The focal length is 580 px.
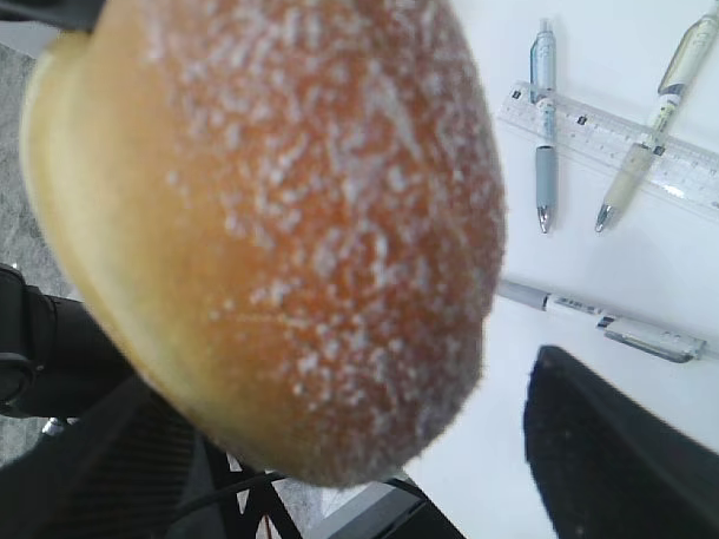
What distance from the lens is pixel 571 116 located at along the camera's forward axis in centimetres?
36.8

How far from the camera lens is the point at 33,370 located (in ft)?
1.52

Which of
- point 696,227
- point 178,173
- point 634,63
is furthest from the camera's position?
point 634,63

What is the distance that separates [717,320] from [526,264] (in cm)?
10.8

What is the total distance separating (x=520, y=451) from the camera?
1.166 feet

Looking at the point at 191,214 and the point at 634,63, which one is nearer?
the point at 191,214

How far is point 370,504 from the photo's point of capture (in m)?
0.77

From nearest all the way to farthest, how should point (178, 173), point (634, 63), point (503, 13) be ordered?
point (178, 173)
point (634, 63)
point (503, 13)

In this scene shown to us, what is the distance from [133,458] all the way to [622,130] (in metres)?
0.34

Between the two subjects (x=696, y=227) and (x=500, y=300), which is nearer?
(x=696, y=227)

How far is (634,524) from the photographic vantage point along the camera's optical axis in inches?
3.13

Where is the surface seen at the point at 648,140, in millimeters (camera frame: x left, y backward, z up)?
(-169, -338, 75)

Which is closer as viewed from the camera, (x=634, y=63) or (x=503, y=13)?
(x=634, y=63)

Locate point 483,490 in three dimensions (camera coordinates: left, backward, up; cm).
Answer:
(-7.6, -36.4, -13.5)

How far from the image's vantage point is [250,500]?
20.56 inches

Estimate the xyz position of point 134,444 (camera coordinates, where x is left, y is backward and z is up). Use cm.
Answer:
(3.5, -9.3, -2.7)

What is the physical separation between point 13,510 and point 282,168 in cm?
5.0

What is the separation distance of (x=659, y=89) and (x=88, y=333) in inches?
18.74

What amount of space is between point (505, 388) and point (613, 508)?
29.0cm

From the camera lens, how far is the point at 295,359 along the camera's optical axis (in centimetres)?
7.7

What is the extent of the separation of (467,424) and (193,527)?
243 mm

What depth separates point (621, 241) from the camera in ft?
1.12

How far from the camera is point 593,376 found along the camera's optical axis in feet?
0.34
